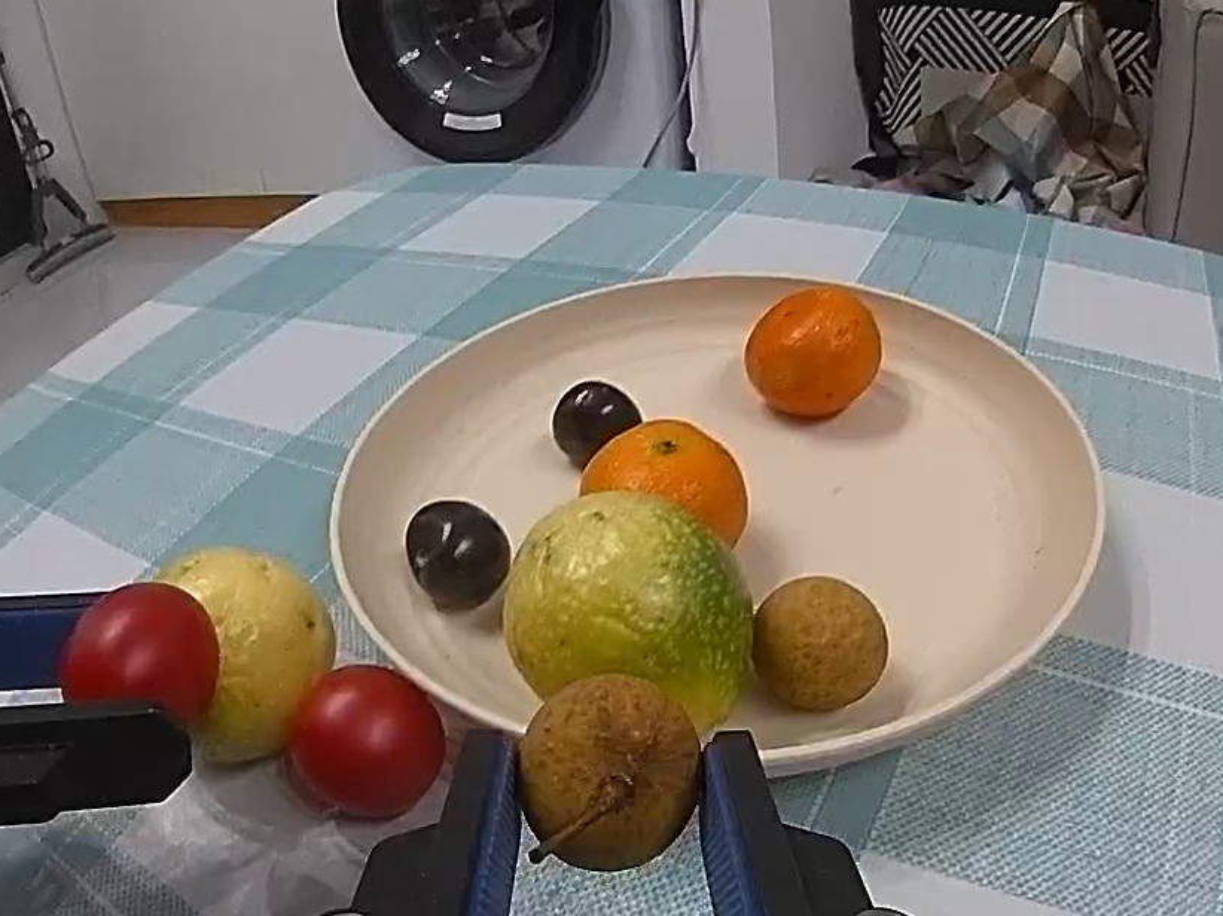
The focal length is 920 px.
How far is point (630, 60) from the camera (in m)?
1.123
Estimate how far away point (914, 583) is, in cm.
21.7
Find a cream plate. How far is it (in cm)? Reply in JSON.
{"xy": [947, 495], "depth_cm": 23.7}
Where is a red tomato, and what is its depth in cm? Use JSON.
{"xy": [368, 736], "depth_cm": 17.4}
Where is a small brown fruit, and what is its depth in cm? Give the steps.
Pixel: (823, 650)
Edges: (820, 577), (820, 711)
Size in the image = 711 - 577 = 134 px
Actual size ≈ 2.7 cm
Depth = focal length * actual size / size in the image = 920 * 2.7 / 134 = 18.5 cm
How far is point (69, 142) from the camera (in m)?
2.013
